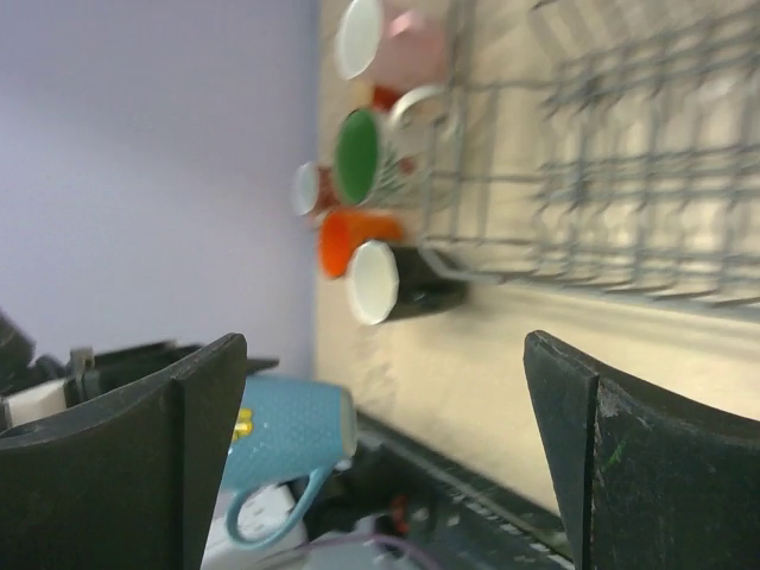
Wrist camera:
The off-center distance of the black mug @ (398,283) from the gripper centerline is 0.4 inches to the right.
